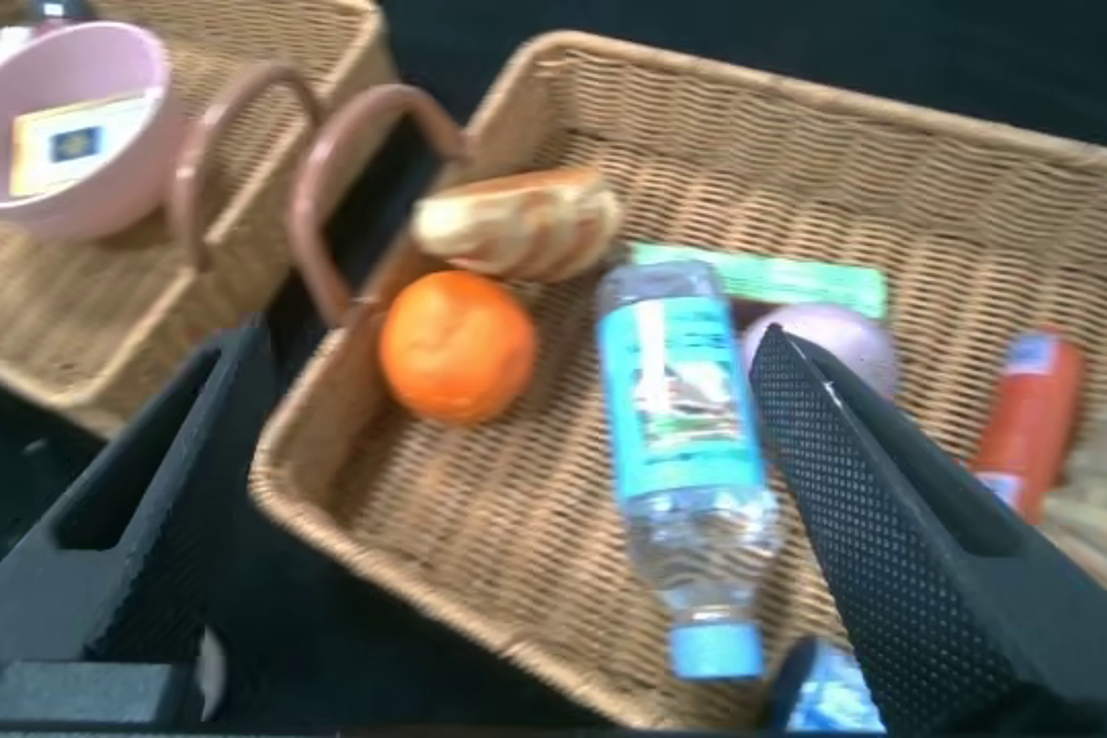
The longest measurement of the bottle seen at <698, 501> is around 17.3 cm.
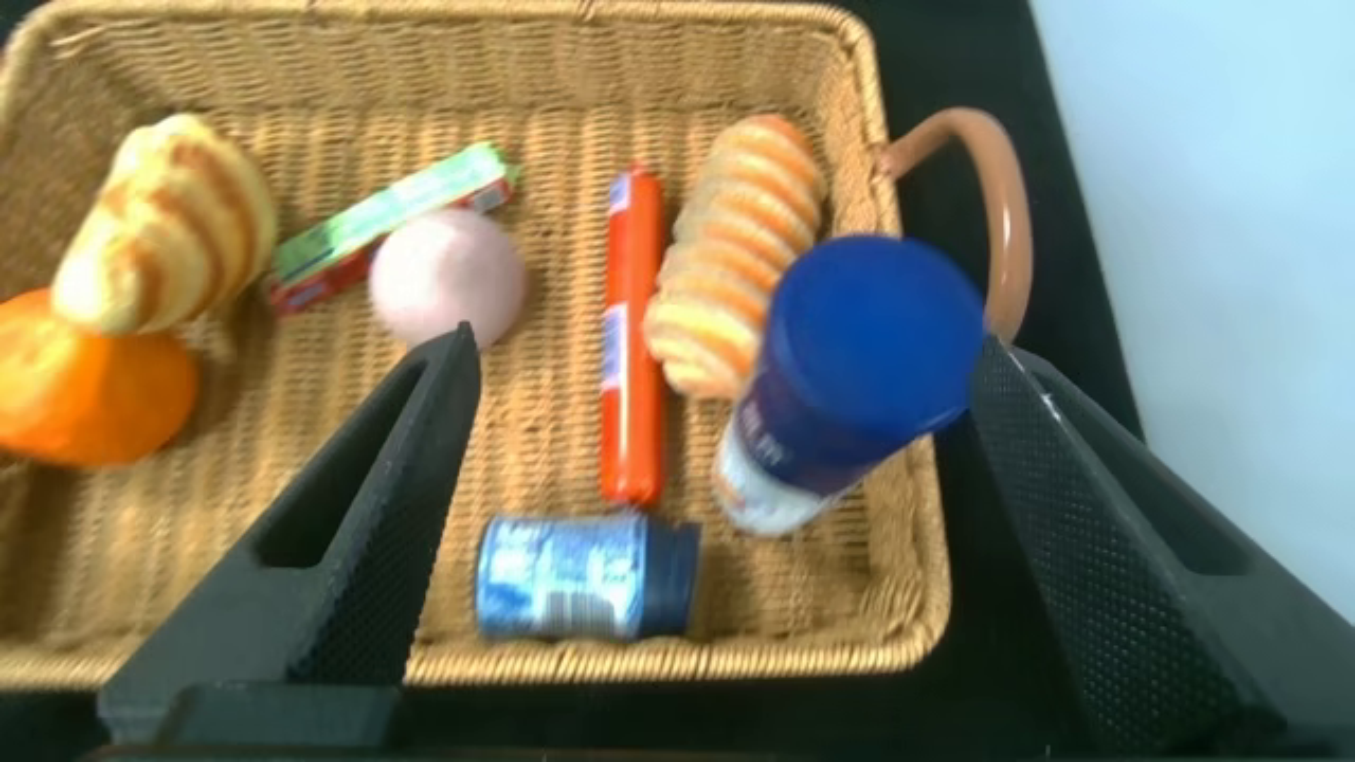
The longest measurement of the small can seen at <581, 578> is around 8.1 cm.
